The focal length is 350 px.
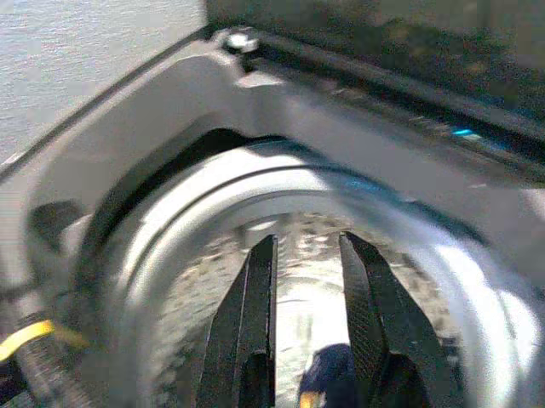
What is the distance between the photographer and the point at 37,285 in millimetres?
225

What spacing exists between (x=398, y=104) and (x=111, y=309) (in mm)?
338

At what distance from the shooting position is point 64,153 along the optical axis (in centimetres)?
28.6

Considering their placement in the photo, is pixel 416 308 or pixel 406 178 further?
pixel 406 178

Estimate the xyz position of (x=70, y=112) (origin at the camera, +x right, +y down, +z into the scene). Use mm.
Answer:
(-174, -74, 296)

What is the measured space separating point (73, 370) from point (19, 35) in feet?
1.18

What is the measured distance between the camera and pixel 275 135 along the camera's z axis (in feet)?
1.29

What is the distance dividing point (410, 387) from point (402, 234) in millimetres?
353

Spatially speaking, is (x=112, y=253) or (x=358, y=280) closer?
(x=358, y=280)

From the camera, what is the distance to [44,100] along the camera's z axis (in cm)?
41.5

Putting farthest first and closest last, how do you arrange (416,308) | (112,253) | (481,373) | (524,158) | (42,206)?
(112,253)
(481,373)
(42,206)
(524,158)
(416,308)

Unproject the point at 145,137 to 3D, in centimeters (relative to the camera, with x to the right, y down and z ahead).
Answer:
(-12.4, -6.0, 33.7)

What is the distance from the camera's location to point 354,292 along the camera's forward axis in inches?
3.53

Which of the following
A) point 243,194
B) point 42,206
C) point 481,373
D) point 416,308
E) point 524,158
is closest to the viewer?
point 416,308

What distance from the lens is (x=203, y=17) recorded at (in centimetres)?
35.2

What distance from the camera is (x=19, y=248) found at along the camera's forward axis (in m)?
0.23

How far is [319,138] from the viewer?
0.34 meters

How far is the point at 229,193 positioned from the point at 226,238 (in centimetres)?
7.2

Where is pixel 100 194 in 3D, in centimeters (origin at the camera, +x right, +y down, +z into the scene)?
(-15.7, -0.4, 31.3)

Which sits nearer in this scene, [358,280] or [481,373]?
[358,280]

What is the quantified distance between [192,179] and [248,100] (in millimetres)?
123

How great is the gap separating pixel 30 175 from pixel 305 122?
237mm

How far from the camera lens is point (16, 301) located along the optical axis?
207 mm
